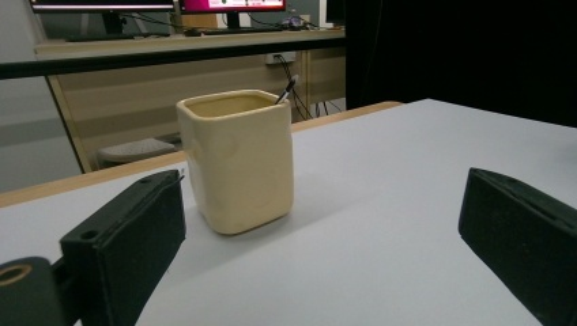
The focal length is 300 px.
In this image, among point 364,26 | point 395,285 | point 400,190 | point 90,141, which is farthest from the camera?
point 364,26

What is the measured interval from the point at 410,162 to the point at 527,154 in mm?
162

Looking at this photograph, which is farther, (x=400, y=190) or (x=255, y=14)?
(x=255, y=14)

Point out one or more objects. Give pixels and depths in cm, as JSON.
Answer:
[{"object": "cup", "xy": [236, 159], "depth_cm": 22.8}]

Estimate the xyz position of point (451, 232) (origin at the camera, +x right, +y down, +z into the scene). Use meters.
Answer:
(0.141, 0.061, 0.255)

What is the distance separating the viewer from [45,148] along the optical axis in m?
1.161

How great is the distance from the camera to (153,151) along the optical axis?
5.969 feet

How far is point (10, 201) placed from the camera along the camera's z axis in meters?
0.364

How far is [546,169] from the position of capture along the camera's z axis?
1.154 feet

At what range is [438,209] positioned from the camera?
28.7 cm

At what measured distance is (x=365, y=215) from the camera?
0.933ft

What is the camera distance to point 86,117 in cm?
122.3

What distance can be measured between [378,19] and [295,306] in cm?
151.1

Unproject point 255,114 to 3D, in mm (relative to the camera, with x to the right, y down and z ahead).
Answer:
(-25, -36, 222)

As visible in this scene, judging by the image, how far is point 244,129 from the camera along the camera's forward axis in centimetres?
22.1

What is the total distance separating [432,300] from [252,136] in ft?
0.556

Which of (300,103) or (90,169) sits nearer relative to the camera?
(90,169)

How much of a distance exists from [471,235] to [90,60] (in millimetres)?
1120
